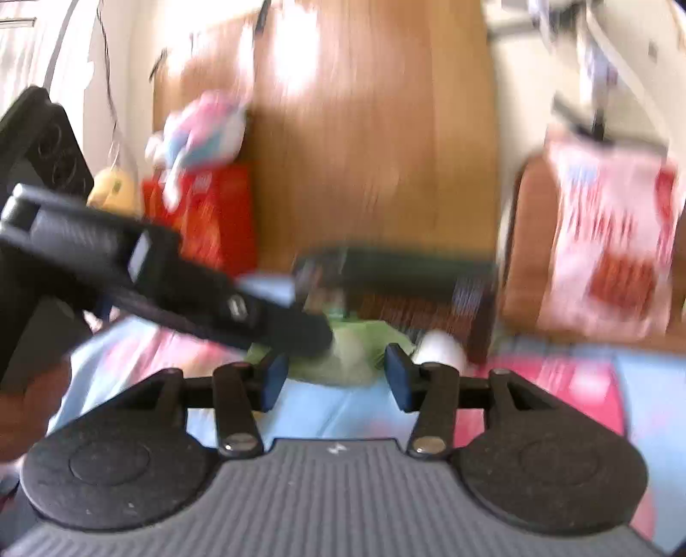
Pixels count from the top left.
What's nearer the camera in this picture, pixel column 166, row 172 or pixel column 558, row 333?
Pixel column 558, row 333 is closer.
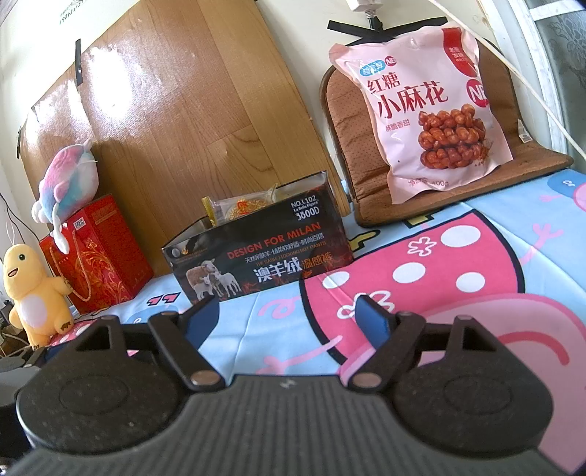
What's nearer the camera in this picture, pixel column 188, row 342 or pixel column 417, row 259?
Pixel column 188, row 342 is closer.
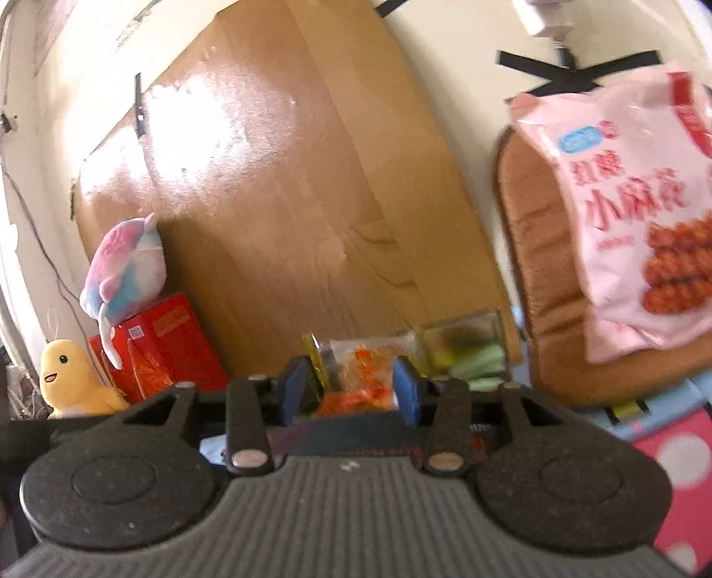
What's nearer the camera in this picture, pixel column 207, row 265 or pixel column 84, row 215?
Pixel column 207, row 265 is closer.
